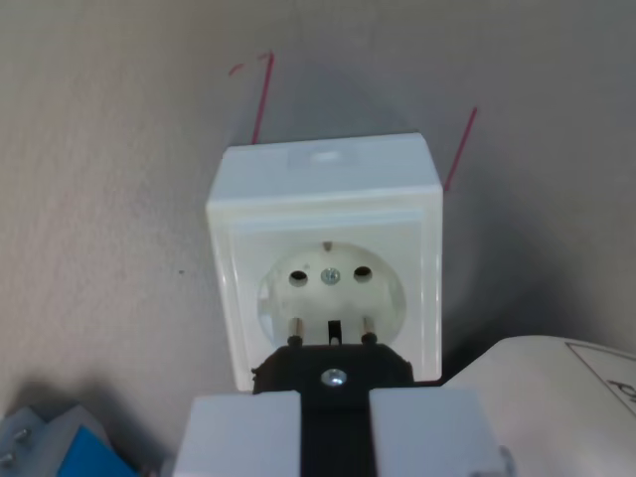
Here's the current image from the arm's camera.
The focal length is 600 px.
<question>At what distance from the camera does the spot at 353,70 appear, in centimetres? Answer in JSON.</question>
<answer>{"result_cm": 18.3}</answer>
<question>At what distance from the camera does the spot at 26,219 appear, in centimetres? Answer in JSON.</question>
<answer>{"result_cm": 20.6}</answer>
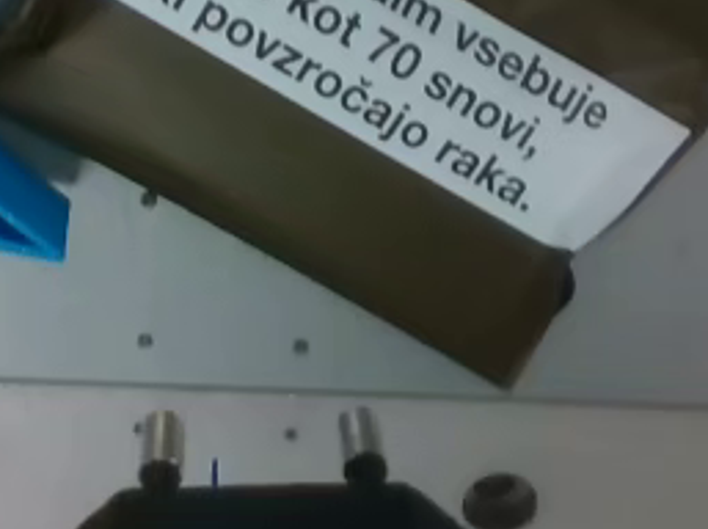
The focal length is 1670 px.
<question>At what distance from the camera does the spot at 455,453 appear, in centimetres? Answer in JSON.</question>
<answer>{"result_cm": 40.7}</answer>
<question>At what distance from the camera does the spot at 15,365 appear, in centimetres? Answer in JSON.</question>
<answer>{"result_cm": 38.5}</answer>
